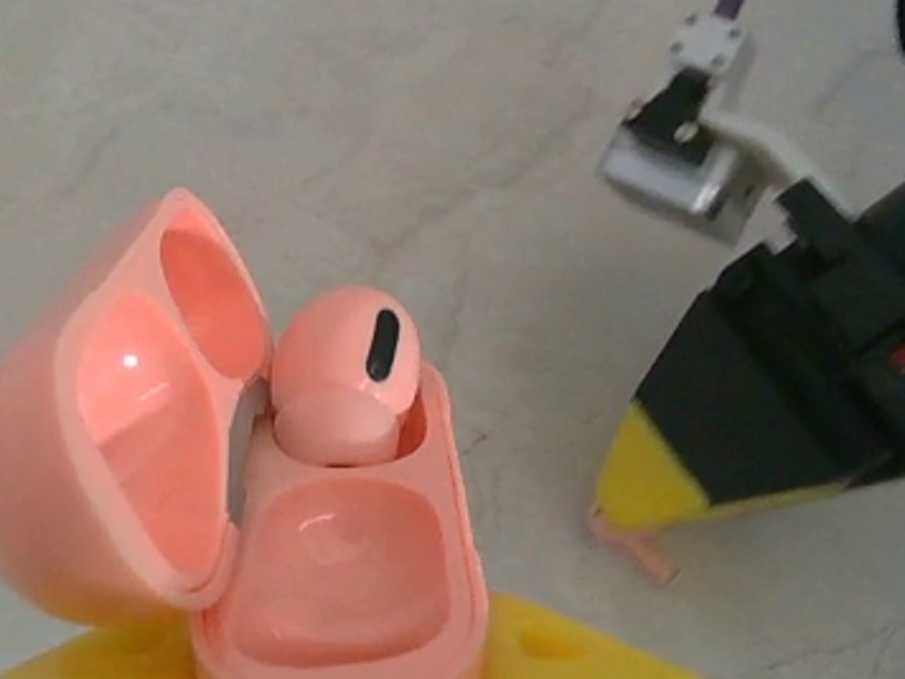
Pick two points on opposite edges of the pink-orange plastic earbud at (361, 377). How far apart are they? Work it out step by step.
Actual size ≈ 1.4 cm
Edge pixels: (273, 377), (418, 377)
Apparent size = 418 - 273 = 145 px
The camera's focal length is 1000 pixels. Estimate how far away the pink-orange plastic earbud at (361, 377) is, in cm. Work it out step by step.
Distance = focal length * actual size / apparent size = 1000 * 1.4 / 145 = 9.7 cm
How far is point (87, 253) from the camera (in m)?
0.332
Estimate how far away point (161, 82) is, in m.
0.394
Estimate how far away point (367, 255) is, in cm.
36.0
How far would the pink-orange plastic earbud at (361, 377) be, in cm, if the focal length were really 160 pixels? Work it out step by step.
Distance = focal length * actual size / apparent size = 160 * 1.4 / 145 = 1.5 cm
